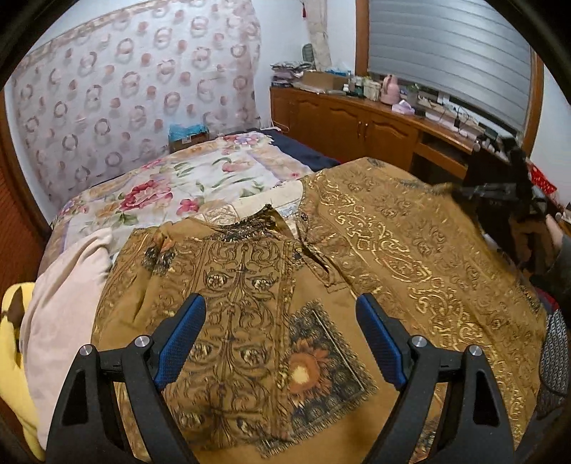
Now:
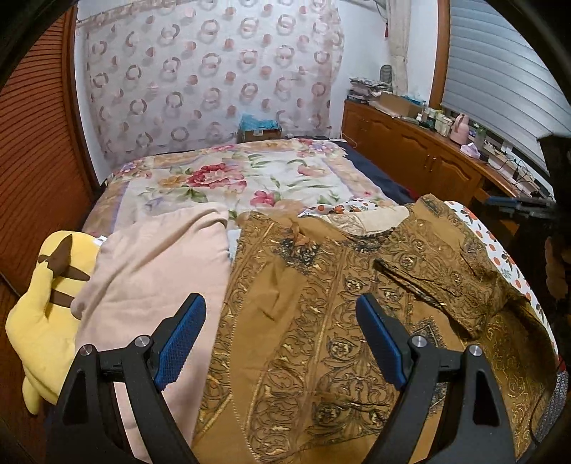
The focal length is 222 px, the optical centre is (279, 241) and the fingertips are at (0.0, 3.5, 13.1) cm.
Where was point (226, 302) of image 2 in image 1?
[95, 319]
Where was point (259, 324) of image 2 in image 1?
[122, 334]
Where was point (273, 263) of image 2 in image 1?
[138, 275]
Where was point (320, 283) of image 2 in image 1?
[175, 286]
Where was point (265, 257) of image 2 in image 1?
[135, 270]
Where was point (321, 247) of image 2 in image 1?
[178, 248]
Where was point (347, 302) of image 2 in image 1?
[207, 300]
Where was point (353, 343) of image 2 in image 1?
[213, 344]
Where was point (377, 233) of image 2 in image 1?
[248, 217]
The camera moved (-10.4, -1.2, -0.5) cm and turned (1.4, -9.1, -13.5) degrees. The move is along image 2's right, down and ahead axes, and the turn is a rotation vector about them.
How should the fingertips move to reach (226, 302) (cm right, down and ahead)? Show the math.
In image 1: (95, 319)
Lens distortion: too large to triangulate
Depth by eye ≈ 16.0 cm
Right of the camera ≈ -4.0 cm
Down from the camera ≈ 4.7 cm
Offset = (right, down, depth) − fingertips = (-4.0, 4.7, 16.0) − (0.0, 3.5, 13.1) = (-4.0, 1.2, 2.9) cm
Is that point where the fingertips would close? no
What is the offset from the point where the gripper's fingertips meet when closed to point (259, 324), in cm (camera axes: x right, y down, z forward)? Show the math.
In image 1: (122, 334)
Lens distortion: too large to triangulate
Depth by eye ≈ 15.8 cm
Right of the camera ≈ -1.5 cm
Down from the camera ≈ 6.2 cm
Offset = (right, down, depth) − fingertips = (-1.5, 6.2, 15.8) − (0.0, 3.5, 13.1) = (-1.5, 2.7, 2.7) cm
Is that point where the fingertips would close? no
